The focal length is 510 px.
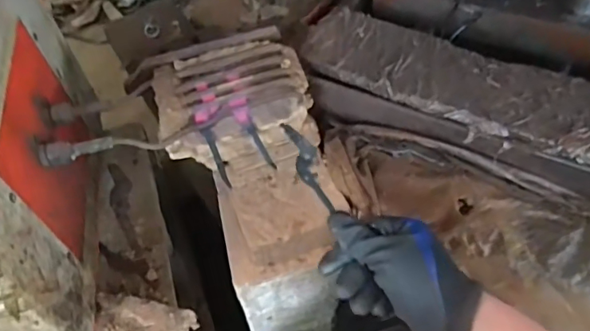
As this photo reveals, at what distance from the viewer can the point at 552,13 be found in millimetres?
618

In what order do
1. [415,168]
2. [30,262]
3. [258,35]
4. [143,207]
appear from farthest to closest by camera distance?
[143,207]
[258,35]
[415,168]
[30,262]

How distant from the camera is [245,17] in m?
0.778

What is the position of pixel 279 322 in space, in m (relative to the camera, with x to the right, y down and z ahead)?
(-0.019, 0.206, 0.663)

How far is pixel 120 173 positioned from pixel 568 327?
614 mm

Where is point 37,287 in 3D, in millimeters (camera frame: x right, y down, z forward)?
(-230, 110, 461)

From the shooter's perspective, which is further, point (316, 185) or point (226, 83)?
point (226, 83)

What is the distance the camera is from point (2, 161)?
44.7 cm

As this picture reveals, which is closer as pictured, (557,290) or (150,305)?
(557,290)

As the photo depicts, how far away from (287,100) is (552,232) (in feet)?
1.010

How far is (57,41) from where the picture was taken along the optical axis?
655 millimetres

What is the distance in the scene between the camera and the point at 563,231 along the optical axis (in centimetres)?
50.8

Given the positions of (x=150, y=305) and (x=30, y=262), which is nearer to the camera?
(x=30, y=262)

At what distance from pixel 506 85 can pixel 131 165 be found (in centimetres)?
53.6

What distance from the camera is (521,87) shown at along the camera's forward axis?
56.3cm

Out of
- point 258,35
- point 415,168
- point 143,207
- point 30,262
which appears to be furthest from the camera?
point 143,207

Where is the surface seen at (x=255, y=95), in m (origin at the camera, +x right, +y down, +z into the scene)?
(-0.043, -0.077, 0.566)

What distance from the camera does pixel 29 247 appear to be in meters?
0.460

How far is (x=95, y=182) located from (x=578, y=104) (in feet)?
1.921

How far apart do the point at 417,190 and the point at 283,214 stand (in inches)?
5.72

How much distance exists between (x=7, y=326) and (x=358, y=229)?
0.321 meters

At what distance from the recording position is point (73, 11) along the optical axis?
164.8cm

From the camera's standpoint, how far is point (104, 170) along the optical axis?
77.4cm
